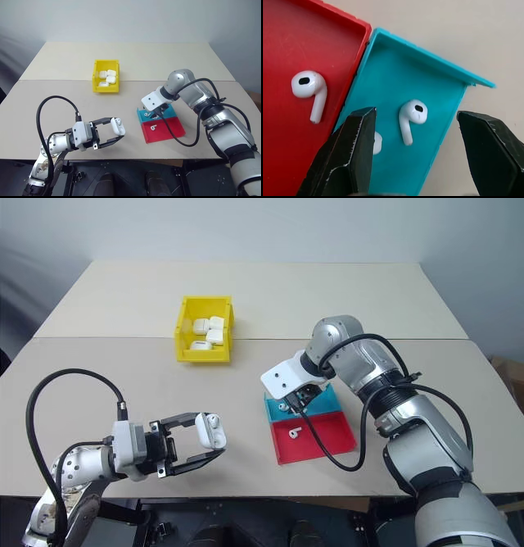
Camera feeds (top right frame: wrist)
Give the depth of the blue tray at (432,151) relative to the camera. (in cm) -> 13.7 centimeters
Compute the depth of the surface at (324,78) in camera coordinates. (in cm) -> 12.8 centimeters
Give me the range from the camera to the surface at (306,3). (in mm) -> 111 millimeters
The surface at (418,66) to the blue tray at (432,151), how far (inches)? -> 2.3 inches
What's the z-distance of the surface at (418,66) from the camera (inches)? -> 5.1 inches
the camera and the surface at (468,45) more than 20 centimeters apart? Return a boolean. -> false
